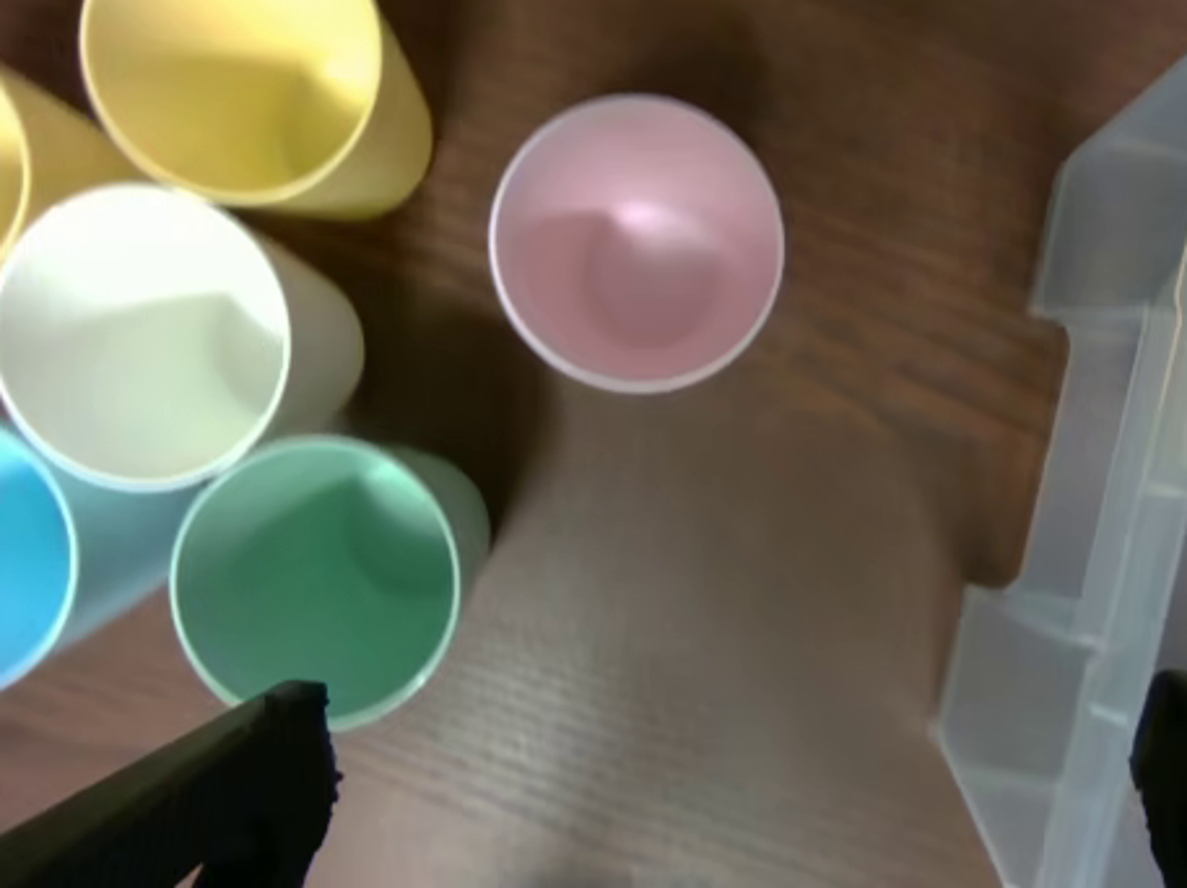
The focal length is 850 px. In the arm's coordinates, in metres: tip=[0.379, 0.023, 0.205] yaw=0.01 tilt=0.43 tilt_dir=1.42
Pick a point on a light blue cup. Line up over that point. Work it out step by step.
Light blue cup: pixel (22, 551)
Where the gripper would land: (671, 498)
Offset right in the image ≈ -0.213 m
Offset up in the image ≈ -0.016 m
Image right, in the arm's axes = (cos(yaw), sin(yaw)) = (cos(0.01), sin(0.01)) = (1.000, 0.010)
Image up, in the arm's axes = (-sin(yaw), cos(yaw)) = (-0.010, 1.000)
Move = offset right × image right + offset up × image up = -0.213 × (1.000, 0.010) + (-0.016) × (-0.010, 1.000) = (-0.213, -0.018) m
New position = tip + move = (0.379, 0.023) + (-0.213, -0.018) = (0.166, 0.005) m
Length of the move = √((-0.213)² + (-0.018)²) = 0.214 m
Lined up already (within 0.02 m)? 0.214 ≥ 0.02, so no
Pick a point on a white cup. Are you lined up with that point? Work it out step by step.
White cup: pixel (177, 346)
Where the gripper would land: (671, 498)
Offset right in the image ≈ -0.166 m
Offset up in the image ≈ 0.052 m
Image right, in the arm's axes = (cos(yaw), sin(yaw)) = (cos(0.01), sin(0.01)) = (1.000, 0.010)
Image up, in the arm's axes = (-sin(yaw), cos(yaw)) = (-0.010, 1.000)
Move = offset right × image right + offset up × image up = -0.166 × (1.000, 0.010) + 0.052 × (-0.010, 1.000) = (-0.167, 0.050) m
New position = tip + move = (0.379, 0.023) + (-0.167, 0.050) = (0.212, 0.073) m
Length of the move = √((-0.167)² + 0.050²) = 0.174 m
Lined up (within 0.02 m)? 0.174 ≥ 0.02, so no
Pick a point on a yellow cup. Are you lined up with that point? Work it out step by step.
Yellow cup: pixel (253, 84)
Where the gripper would land: (671, 498)
Offset right in the image ≈ -0.137 m
Offset up in the image ≈ 0.136 m
Image right, in the arm's axes = (cos(yaw), sin(yaw)) = (cos(0.01), sin(0.01)) = (1.000, 0.010)
Image up, in the arm's axes = (-sin(yaw), cos(yaw)) = (-0.010, 1.000)
Move = offset right × image right + offset up × image up = -0.137 × (1.000, 0.010) + 0.136 × (-0.010, 1.000) = (-0.138, 0.135) m
New position = tip + move = (0.379, 0.023) + (-0.138, 0.135) = (0.241, 0.158) m
Length of the move = √((-0.138)² + 0.135²) = 0.193 m
Lined up (within 0.02 m)? 0.193 ≥ 0.02, so no
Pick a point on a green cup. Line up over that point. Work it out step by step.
Green cup: pixel (338, 533)
Where the gripper would land: (671, 498)
Offset right in the image ≈ -0.117 m
Offset up in the image ≈ -0.012 m
Image right, in the arm's axes = (cos(yaw), sin(yaw)) = (cos(0.01), sin(0.01)) = (1.000, 0.010)
Image up, in the arm's axes = (-sin(yaw), cos(yaw)) = (-0.010, 1.000)
Move = offset right × image right + offset up × image up = -0.117 × (1.000, 0.010) + (-0.012) × (-0.010, 1.000) = (-0.117, -0.013) m
New position = tip + move = (0.379, 0.023) + (-0.117, -0.013) = (0.262, 0.010) m
Length of the move = √((-0.117)² + (-0.013)²) = 0.118 m
Lined up already (within 0.02 m)? 0.118 ≥ 0.02, so no
